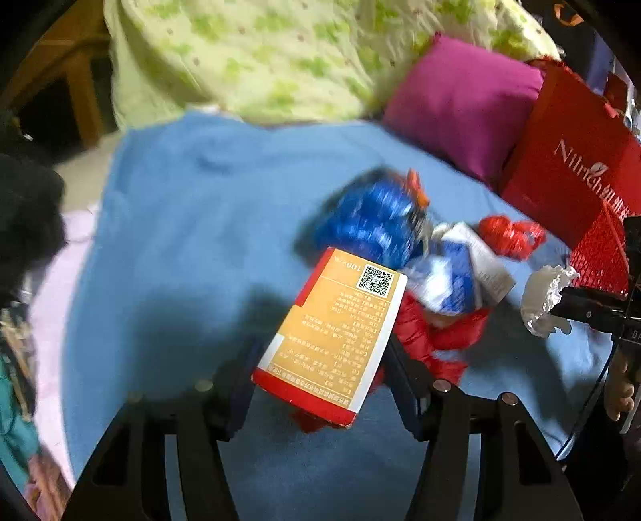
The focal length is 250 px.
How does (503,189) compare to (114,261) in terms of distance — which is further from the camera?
(503,189)

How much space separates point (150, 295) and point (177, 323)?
0.05m

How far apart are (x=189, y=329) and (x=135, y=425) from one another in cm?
15.9

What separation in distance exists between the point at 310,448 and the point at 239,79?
0.78m

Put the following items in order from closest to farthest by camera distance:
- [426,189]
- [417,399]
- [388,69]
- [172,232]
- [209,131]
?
1. [417,399]
2. [172,232]
3. [426,189]
4. [209,131]
5. [388,69]

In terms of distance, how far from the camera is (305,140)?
447 mm

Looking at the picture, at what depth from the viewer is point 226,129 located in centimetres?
40.6

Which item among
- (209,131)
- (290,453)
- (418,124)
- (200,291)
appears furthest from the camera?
(418,124)

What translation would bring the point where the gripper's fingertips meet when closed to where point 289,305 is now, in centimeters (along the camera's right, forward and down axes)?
(-2.7, 8.7, -0.8)

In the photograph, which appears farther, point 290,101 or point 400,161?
point 290,101

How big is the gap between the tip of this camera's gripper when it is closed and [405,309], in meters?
0.06

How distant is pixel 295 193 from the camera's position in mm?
321

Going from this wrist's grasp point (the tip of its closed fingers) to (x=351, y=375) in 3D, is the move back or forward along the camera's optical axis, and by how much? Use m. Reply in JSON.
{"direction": "back", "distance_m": 0.048}

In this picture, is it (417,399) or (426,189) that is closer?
(417,399)

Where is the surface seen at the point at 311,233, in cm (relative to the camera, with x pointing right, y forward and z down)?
(-1.0, 27.3, -4.6)

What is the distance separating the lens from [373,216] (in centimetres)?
19.7

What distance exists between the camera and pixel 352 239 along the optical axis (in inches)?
7.84

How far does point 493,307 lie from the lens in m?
0.21

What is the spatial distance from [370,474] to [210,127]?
56.3cm

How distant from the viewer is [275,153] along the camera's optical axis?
0.40 meters

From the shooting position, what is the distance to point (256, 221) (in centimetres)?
28.4

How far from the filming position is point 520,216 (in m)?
0.35

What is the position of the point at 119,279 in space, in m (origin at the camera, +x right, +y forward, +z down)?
(-0.236, 0.219, 0.006)

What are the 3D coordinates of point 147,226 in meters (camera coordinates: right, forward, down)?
(-0.239, 0.276, -0.067)

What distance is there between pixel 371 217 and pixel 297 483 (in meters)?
0.21

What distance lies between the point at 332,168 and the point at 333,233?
215 mm

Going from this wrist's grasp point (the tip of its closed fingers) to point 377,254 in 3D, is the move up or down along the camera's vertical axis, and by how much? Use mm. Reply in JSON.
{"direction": "up", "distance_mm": 52}
